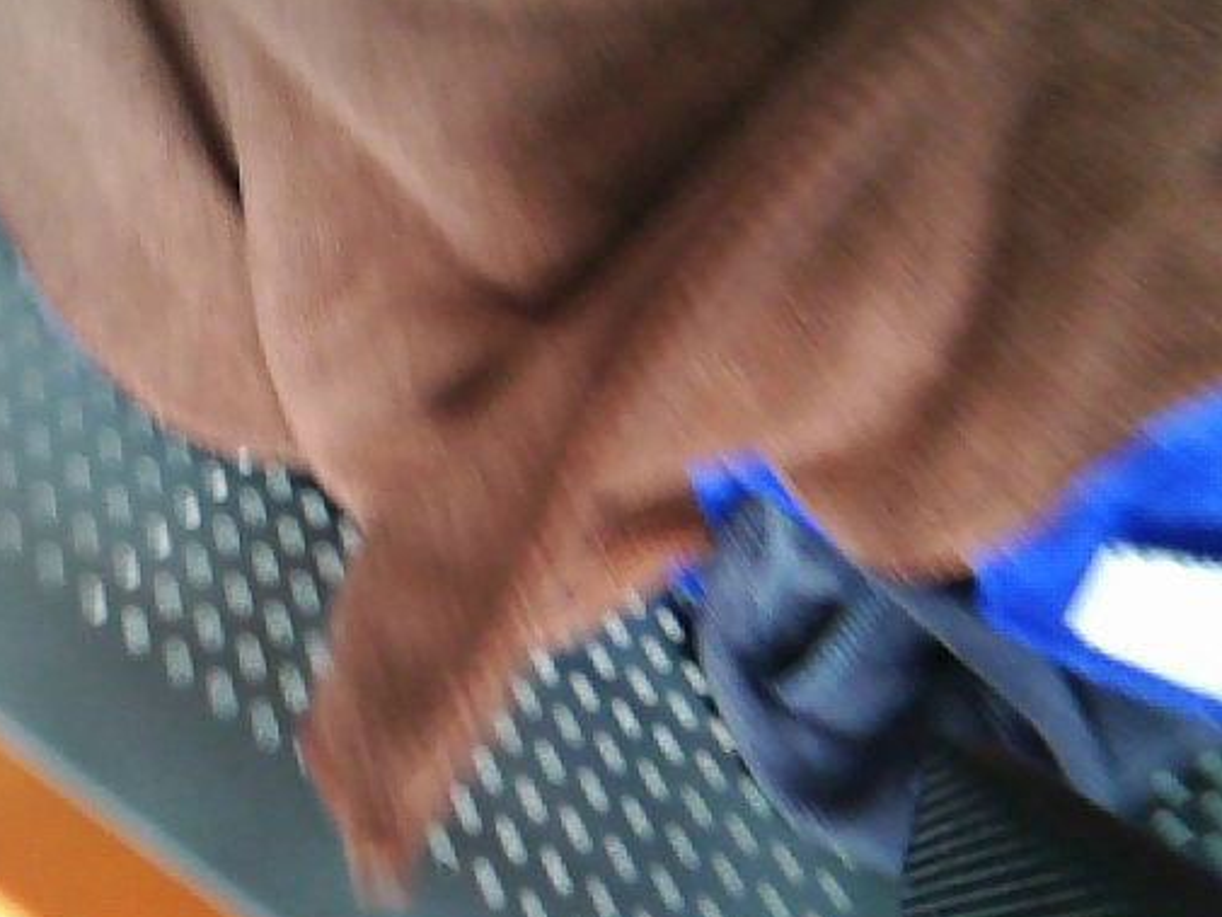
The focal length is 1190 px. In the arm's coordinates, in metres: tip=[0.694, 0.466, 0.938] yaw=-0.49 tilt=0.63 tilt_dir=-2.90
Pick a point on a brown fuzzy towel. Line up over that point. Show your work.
Brown fuzzy towel: pixel (596, 255)
Where the gripper would land: (710, 398)
Offset right in the image ≈ -0.021 m
Offset up in the image ≈ 0.016 m
Image right, in the arm's axes = (cos(yaw), sin(yaw)) = (cos(-0.49), sin(-0.49)) = (0.882, -0.471)
Image up, in the arm's axes = (-sin(yaw), cos(yaw)) = (0.471, 0.882)
Move = offset right × image right + offset up × image up = -0.021 × (0.882, -0.471) + 0.016 × (0.471, 0.882) = (-0.011, 0.024) m
New position = tip + move = (0.694, 0.466) + (-0.011, 0.024) = (0.683, 0.490) m
Length of the move = √((-0.011)² + 0.024²) = 0.026 m
Already lined up (within 0.02 m)? 0.026 ≥ 0.02, so no
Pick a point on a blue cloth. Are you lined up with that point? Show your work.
Blue cloth: pixel (1128, 593)
Where the gripper would land: (710, 398)
Offset right in the image ≈ 0.070 m
Offset up in the image ≈ -0.046 m
Image right, in the arm's axes = (cos(yaw), sin(yaw)) = (cos(-0.49), sin(-0.49)) = (0.882, -0.471)
Image up, in the arm's axes = (-sin(yaw), cos(yaw)) = (0.471, 0.882)
Move = offset right × image right + offset up × image up = 0.070 × (0.882, -0.471) + (-0.046) × (0.471, 0.882) = (0.040, -0.074) m
New position = tip + move = (0.694, 0.466) + (0.040, -0.074) = (0.734, 0.392) m
Length of the move = √(0.040² + (-0.074)²) = 0.084 m
Lined up (within 0.02 m)? 0.084 ≥ 0.02, so no
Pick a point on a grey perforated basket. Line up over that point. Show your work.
Grey perforated basket: pixel (42, 470)
Where the gripper would land: (710, 398)
Offset right in the image ≈ -0.130 m
Offset up in the image ≈ -0.062 m
Image right, in the arm's axes = (cos(yaw), sin(yaw)) = (cos(-0.49), sin(-0.49)) = (0.882, -0.471)
Image up, in the arm's axes = (-sin(yaw), cos(yaw)) = (0.471, 0.882)
Move = offset right × image right + offset up × image up = -0.130 × (0.882, -0.471) + (-0.062) × (0.471, 0.882) = (-0.144, 0.007) m
New position = tip + move = (0.694, 0.466) + (-0.144, 0.007) = (0.550, 0.473) m
Length of the move = √((-0.144)² + 0.007²) = 0.144 m
Already lined up (within 0.02 m)? 0.144 ≥ 0.02, so no
